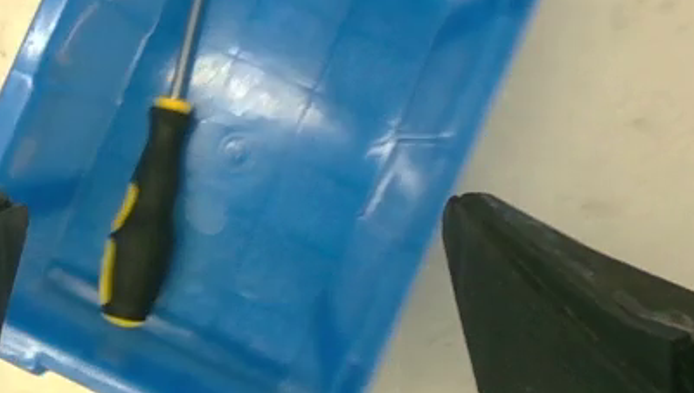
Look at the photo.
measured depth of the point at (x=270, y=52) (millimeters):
350
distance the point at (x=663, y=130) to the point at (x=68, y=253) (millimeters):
284
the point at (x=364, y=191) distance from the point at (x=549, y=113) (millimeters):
93
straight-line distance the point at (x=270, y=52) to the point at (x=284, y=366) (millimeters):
147
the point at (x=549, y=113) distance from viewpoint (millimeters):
362
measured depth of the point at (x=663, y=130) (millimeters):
366
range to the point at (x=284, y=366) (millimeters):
362
